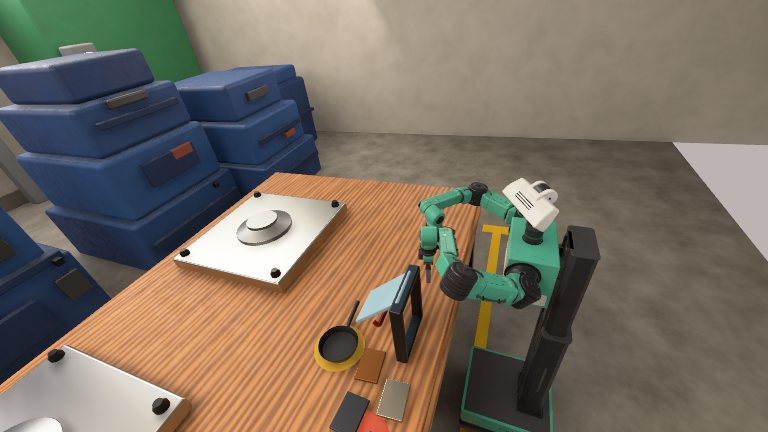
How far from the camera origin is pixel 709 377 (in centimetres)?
188.0

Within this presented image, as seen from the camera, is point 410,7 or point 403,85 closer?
point 410,7

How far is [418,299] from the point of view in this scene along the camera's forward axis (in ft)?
4.698

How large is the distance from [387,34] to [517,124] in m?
2.372

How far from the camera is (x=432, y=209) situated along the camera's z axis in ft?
4.313

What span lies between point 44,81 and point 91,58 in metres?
0.366

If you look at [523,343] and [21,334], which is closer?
[523,343]

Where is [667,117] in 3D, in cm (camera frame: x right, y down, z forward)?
(367.1, -127.5, 413.2)

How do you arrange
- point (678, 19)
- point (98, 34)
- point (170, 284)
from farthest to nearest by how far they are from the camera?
point (98, 34) → point (678, 19) → point (170, 284)

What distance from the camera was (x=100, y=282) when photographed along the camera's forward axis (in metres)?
3.209

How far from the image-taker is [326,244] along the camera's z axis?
205.3 centimetres

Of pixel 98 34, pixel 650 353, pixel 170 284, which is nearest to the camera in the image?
pixel 170 284

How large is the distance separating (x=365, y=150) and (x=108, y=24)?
13.401 feet

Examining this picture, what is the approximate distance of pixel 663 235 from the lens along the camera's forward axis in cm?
287.3

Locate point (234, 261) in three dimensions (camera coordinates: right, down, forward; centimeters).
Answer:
(-88.5, 26.9, 188.9)

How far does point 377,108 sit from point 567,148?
300.8cm

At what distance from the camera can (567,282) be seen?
1.098 meters

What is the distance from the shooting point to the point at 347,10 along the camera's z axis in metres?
4.764

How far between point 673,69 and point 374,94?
3962mm

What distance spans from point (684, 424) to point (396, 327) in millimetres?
1781

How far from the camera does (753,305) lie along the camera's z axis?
7.292ft

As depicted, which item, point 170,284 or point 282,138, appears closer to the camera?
point 170,284

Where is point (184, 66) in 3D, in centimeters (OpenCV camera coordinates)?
(-356.5, -267.2, 570.2)
